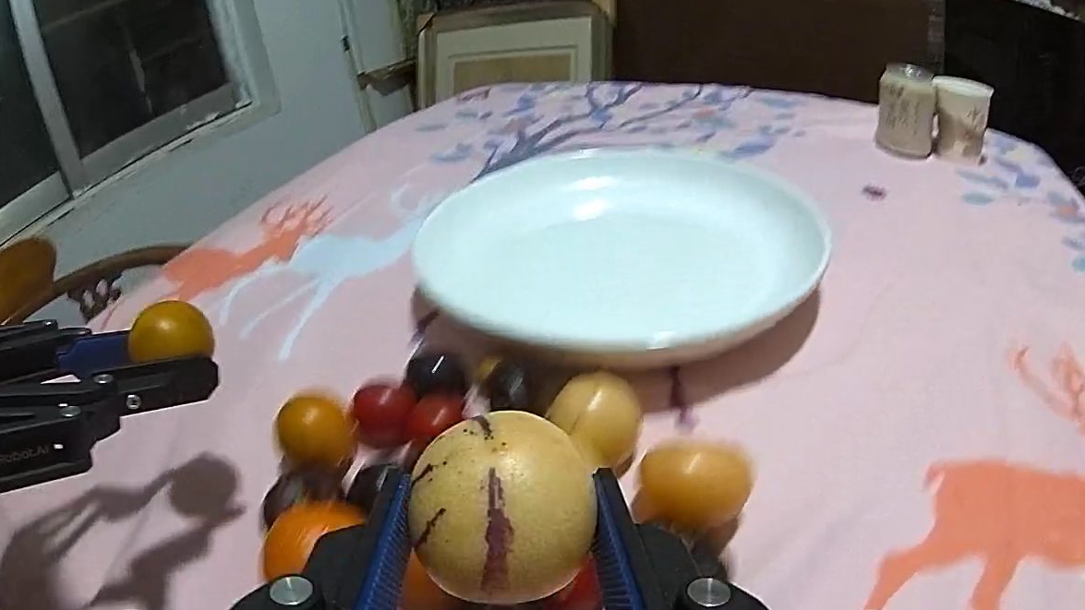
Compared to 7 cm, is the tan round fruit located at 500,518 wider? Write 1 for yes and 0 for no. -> 0
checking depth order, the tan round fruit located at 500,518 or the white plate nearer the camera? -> the tan round fruit
